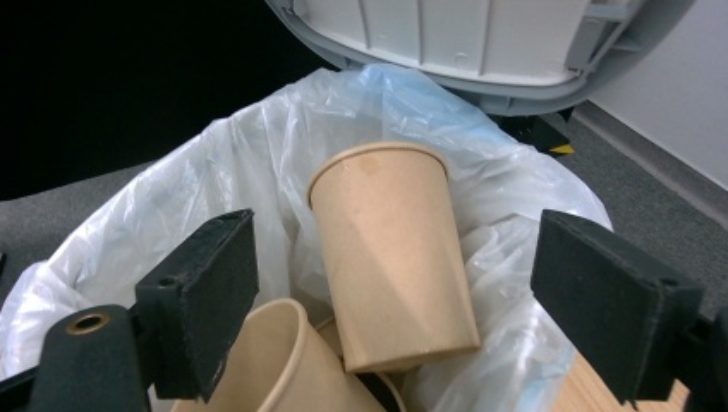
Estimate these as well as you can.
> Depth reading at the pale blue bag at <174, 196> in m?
About 0.192 m
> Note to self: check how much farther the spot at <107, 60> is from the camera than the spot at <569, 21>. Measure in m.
About 0.349 m
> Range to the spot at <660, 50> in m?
About 1.237 m
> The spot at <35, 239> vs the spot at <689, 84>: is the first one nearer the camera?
Nope
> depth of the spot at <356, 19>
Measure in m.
About 0.196 m
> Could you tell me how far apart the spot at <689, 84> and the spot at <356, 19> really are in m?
About 1.480 m
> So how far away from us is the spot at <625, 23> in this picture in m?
About 0.121 m
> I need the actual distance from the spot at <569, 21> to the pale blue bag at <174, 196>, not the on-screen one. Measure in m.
About 0.193 m
